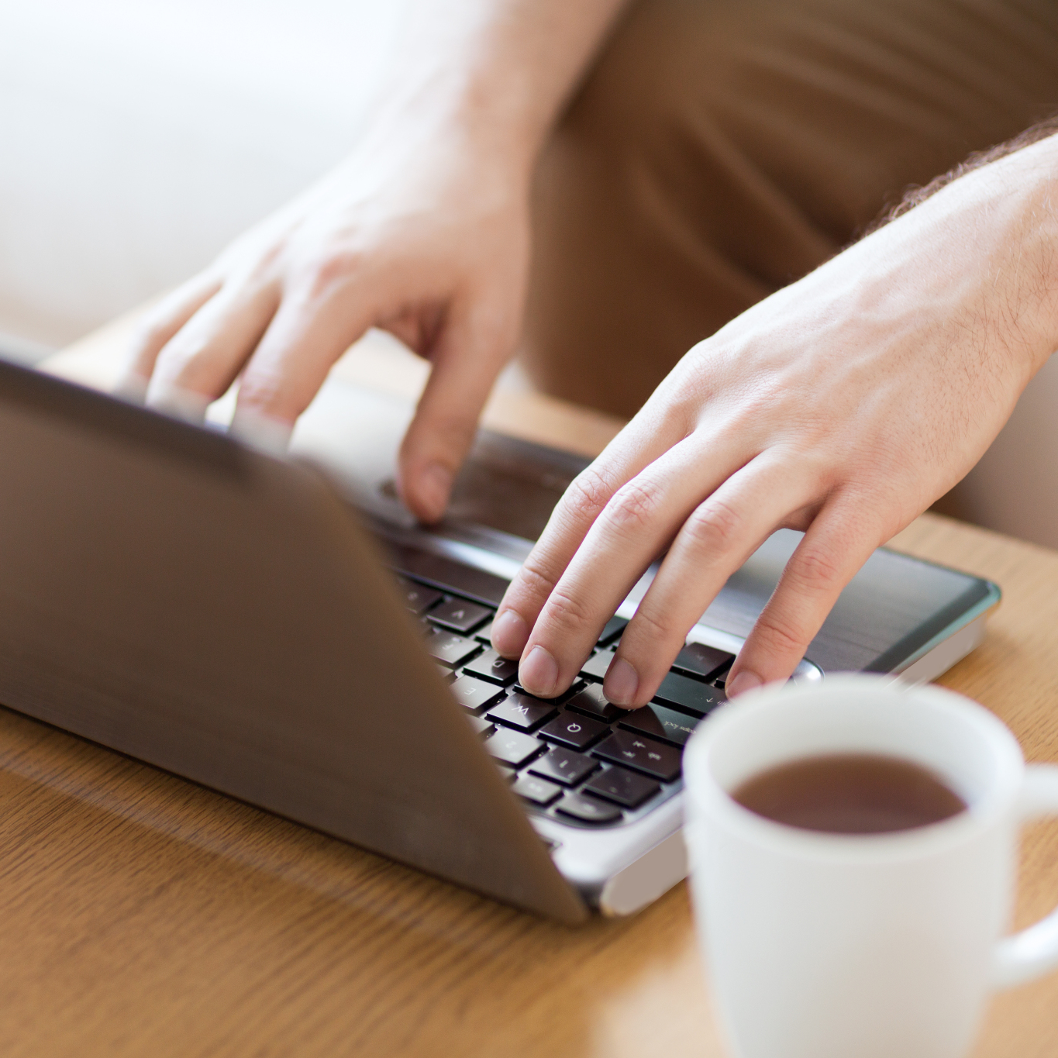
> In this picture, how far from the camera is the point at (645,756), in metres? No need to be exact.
0.66 metres.
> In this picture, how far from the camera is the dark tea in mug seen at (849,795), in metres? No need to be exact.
0.54 metres.
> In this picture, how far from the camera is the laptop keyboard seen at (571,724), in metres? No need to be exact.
0.67 metres.
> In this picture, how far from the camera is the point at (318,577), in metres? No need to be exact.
0.55 metres.
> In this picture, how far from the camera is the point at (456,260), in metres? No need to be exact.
0.90 metres.
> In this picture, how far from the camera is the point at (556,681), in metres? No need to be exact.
0.68 metres.
